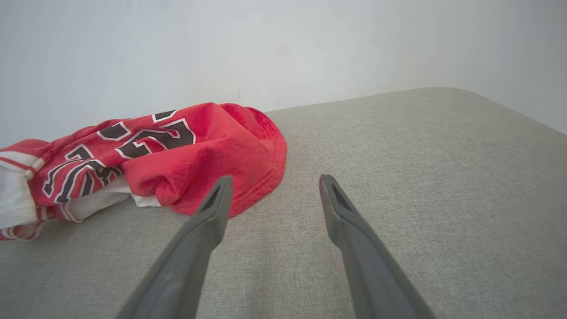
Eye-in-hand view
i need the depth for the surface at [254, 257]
17.2 centimetres

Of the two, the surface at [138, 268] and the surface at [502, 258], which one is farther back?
the surface at [138, 268]

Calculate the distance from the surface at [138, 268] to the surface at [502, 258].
27.8 centimetres

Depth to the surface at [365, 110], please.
34.7 centimetres

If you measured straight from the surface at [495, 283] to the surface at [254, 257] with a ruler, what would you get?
16.5 centimetres

